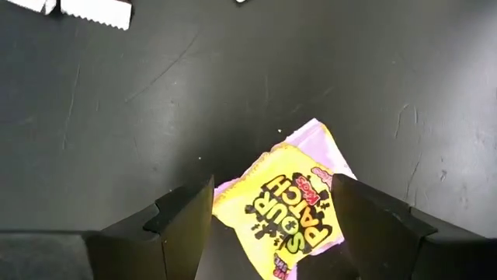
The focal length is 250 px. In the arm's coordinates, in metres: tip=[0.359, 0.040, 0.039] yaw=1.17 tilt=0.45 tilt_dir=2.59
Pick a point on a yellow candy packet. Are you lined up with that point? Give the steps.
Yellow candy packet: pixel (289, 209)
Spot straight below the gripper: (271, 184)
Gap right in the picture ≈ 0.008 m
Gap up in the picture ≈ -0.012 m
Picture right, in the arm's axes = (cos(yaw), sin(yaw)) = (cos(1.17), sin(1.17)) = (0.390, 0.921)
Picture up, in the arm's axes = (-sin(yaw), cos(yaw)) = (-0.921, 0.390)
Move = gap right * picture right + gap up * picture up = 0.008 * (0.390, 0.921) + (-0.012) * (-0.921, 0.390) = (0.014, 0.003) m
Target = tip + move = (0.359, 0.040) + (0.014, 0.003) = (0.373, 0.043) m
Length of the move = sqrt(0.014^2 + 0.003^2) = 0.014 m
Lined up (within 0.02 m)? 0.014 < 0.02, so yes
